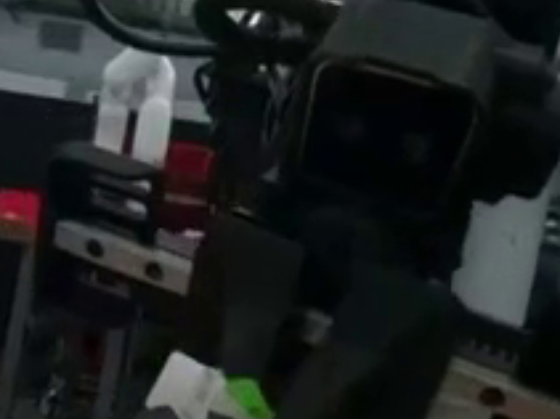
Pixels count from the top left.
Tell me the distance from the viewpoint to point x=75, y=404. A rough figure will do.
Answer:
About 337 cm from the camera.
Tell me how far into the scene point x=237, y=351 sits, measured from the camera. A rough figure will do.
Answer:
That's 21 cm.
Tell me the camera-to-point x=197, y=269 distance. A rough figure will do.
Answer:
About 24 cm.
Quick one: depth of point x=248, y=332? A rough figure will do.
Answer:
Somewhere near 22 cm.
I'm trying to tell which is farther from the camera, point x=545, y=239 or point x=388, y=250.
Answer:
Looks like point x=545, y=239.
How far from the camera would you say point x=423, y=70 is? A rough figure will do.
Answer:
Depth: 23 cm.
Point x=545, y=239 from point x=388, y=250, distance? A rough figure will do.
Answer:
roughly 531 cm
